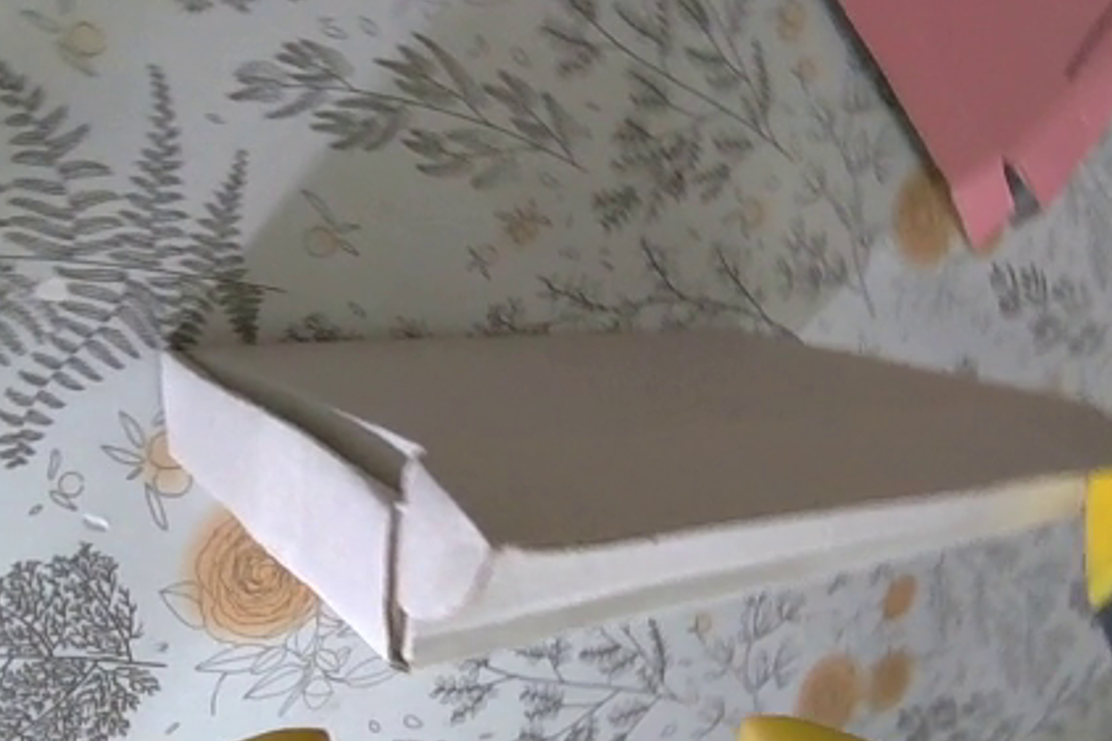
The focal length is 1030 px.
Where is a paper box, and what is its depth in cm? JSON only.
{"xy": [475, 494], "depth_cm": 15.0}
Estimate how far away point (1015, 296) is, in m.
0.456
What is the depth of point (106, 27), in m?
0.237
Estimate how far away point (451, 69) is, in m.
0.287
